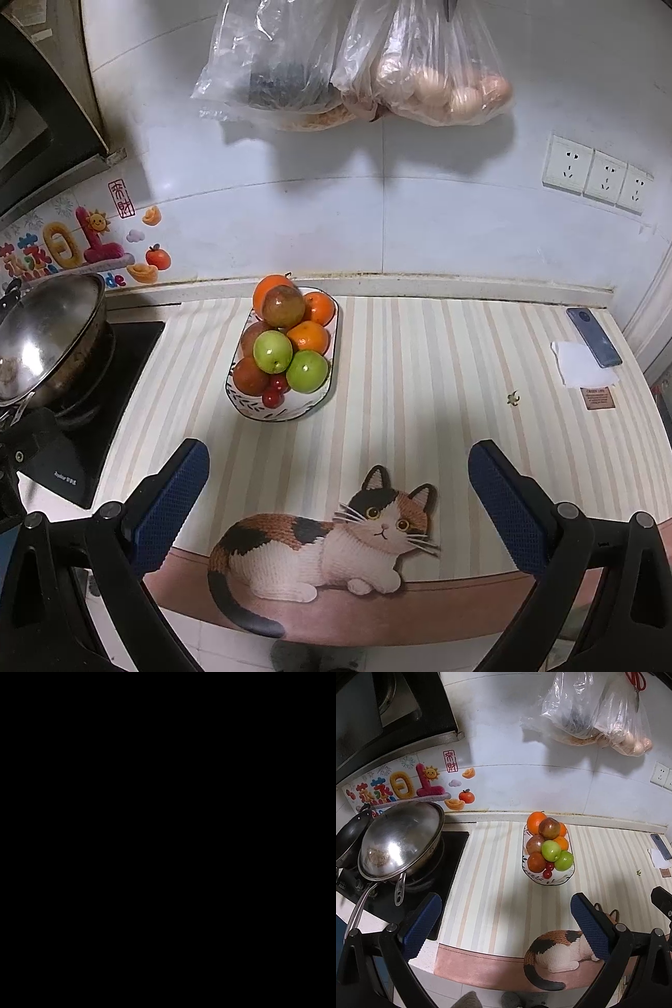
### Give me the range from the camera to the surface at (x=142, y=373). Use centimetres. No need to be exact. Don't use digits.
fifty-two centimetres

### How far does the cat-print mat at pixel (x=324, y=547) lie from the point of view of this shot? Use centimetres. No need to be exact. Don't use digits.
thirty-two centimetres

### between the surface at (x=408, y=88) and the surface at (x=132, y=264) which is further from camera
the surface at (x=132, y=264)

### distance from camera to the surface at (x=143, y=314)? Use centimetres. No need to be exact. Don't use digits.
sixty-four centimetres

